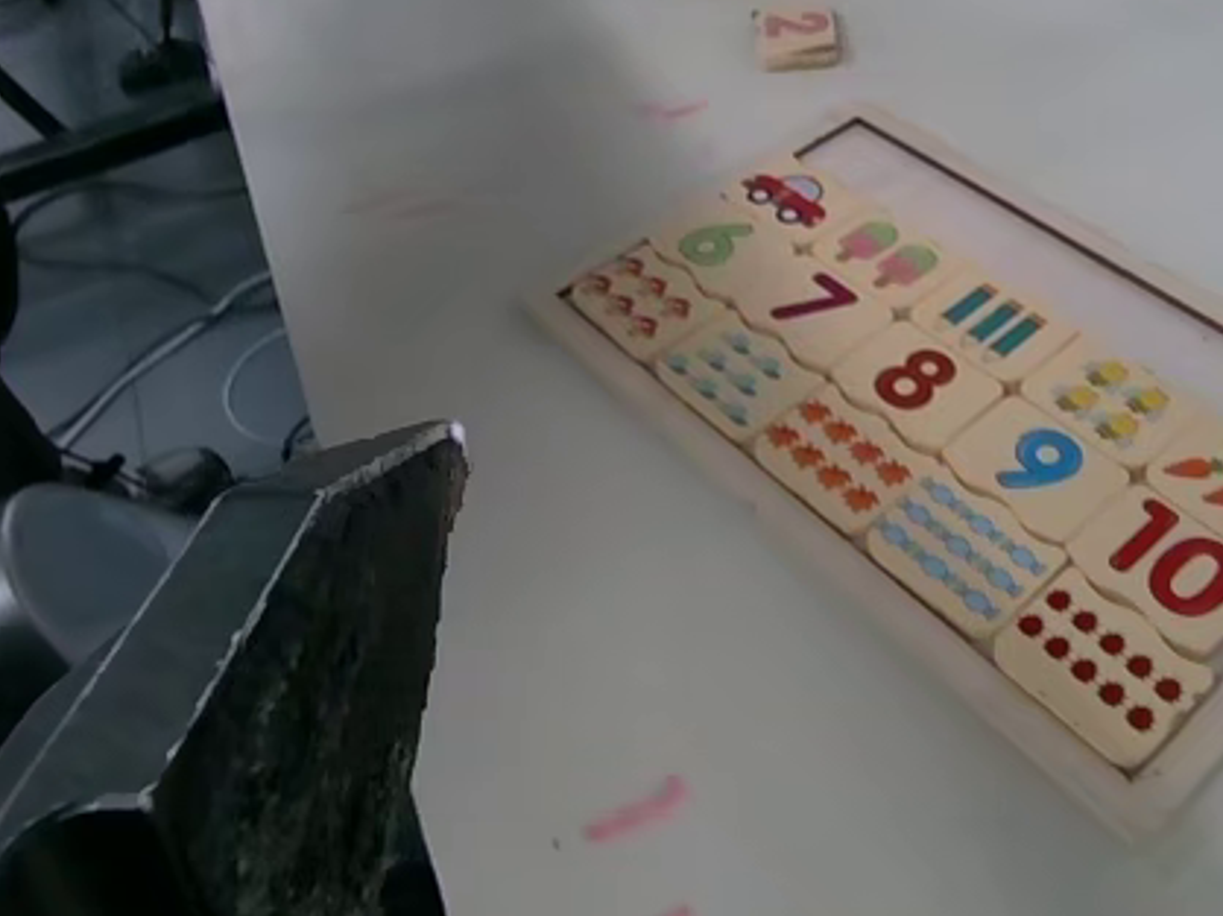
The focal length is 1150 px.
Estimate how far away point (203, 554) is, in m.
0.069
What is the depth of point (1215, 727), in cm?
21.3
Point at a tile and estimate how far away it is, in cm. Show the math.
Location: (1019, 458)
Edge pixels: (974, 425), (1092, 511)
Size in pixels = sqrt((1092 - 974)^2 + (511 - 425)^2) = 146 px
True size: about 3.3 cm
Distance from the camera = focal length * true size / size in pixels = 1150 * 3.3 / 146 = 26.0 cm
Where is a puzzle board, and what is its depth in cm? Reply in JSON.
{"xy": [972, 408], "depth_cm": 26.8}
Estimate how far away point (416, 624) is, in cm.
9.1
